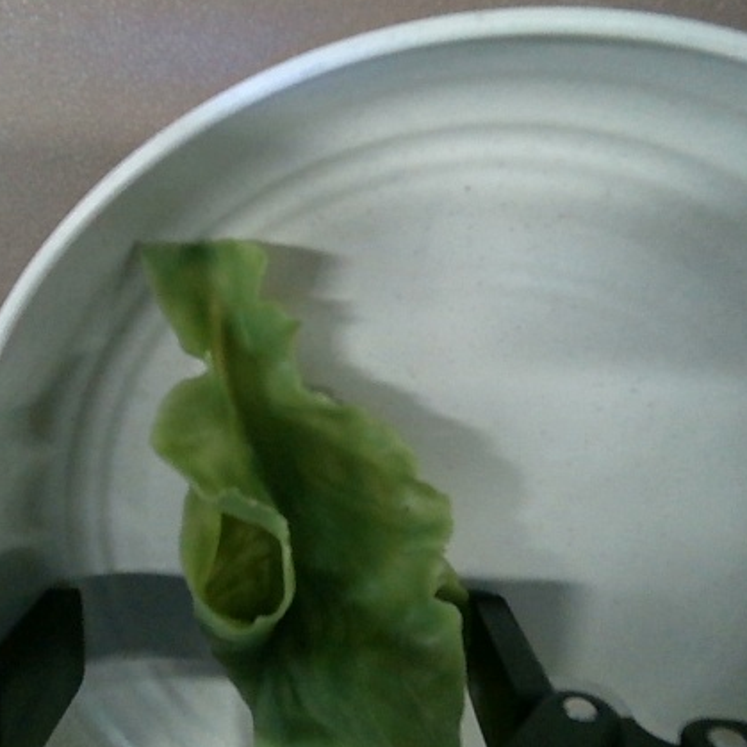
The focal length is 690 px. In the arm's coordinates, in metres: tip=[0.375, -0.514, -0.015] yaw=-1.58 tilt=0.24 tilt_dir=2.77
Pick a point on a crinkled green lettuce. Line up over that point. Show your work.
Crinkled green lettuce: pixel (327, 592)
Spot straight below the gripper: (276, 630)
Error right in the image ≈ 0.016 m
Error up in the image ≈ 0.037 m
Image right, in the arm's axes = (cos(yaw), sin(yaw)) = (cos(-1.58), sin(-1.58)) = (-0.009, -1.000)
Image up, in the arm's axes = (-sin(yaw), cos(yaw)) = (1.000, -0.009)
Move = error right · image right + error up · image up = 0.016 · (-0.009, -1.000) + 0.037 · (1.000, -0.009) = (0.037, -0.016) m
Target = tip + move = (0.375, -0.514) + (0.037, -0.016) = (0.412, -0.530) m
Length of the move = √(0.037² + (-0.016)²) = 0.040 m
Lined up before the move (within 0.02 m)? 0.040 ≥ 0.02, so no
